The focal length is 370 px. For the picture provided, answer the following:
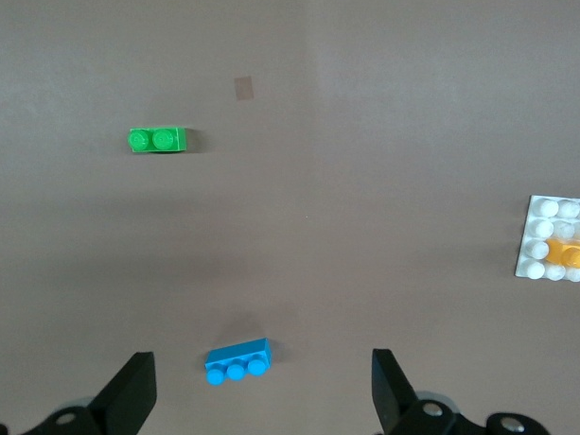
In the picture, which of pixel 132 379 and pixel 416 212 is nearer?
pixel 132 379

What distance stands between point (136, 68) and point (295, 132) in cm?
23.4

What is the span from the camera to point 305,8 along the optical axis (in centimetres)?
48.5

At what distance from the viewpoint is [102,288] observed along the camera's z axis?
0.563 m

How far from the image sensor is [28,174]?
0.525 m

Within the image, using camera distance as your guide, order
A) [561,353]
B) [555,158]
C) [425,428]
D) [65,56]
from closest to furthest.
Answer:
1. [425,428]
2. [65,56]
3. [555,158]
4. [561,353]

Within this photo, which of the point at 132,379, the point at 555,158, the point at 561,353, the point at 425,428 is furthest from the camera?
the point at 561,353

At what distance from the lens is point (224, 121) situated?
51.4 centimetres

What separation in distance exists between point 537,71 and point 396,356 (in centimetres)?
46.8

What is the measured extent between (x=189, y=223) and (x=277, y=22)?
1.005 ft

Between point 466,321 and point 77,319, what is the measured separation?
619mm

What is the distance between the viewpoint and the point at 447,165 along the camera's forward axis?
1.739ft

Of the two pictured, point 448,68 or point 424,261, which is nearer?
point 448,68

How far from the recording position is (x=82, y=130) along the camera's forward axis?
0.514 metres

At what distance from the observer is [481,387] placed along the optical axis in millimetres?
607

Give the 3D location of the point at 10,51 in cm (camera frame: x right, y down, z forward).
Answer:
(-37.7, -22.4, 49.1)

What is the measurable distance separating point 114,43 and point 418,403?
555mm

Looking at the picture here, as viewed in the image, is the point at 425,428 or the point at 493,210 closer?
the point at 425,428

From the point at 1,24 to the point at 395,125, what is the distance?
54.8cm

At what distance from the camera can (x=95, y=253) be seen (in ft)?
1.809

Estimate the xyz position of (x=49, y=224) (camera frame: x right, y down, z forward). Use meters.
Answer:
(-0.358, 0.010, 0.541)

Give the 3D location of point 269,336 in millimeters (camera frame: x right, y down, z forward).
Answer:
(-33, 189, 583)

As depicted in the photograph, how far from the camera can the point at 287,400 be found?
0.609 m
